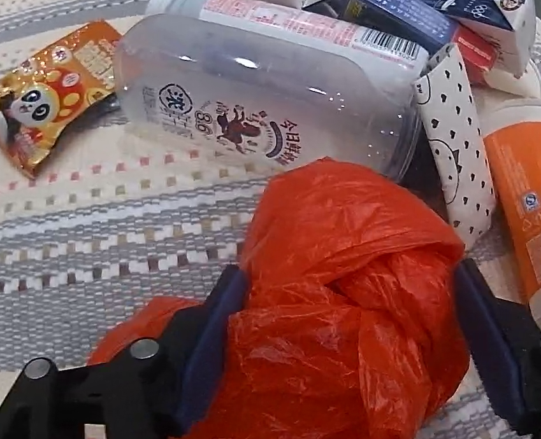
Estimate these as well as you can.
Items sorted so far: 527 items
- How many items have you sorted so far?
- I have sorted 527 items so far.
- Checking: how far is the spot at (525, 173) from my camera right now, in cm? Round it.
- approximately 15 centimetres
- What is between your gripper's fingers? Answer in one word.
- Bag
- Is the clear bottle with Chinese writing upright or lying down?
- Lying on its side
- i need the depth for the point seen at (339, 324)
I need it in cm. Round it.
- approximately 9 centimetres
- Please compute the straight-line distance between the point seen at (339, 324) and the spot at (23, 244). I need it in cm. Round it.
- approximately 14 centimetres
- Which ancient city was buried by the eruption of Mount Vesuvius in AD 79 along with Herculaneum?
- Pompeii was buried by the eruption along with Herculaneum.
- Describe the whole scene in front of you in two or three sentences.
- A crumpled red plastic bag sits between two dark gripper fingers on a grey and cream woven cloth. Behind it lie a clear plastic bottle with Chinese writing and a small orange snack packet. More items, including boxes and an orange container, are crowded along the top and right.
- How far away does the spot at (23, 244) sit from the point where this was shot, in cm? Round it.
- approximately 15 centimetres
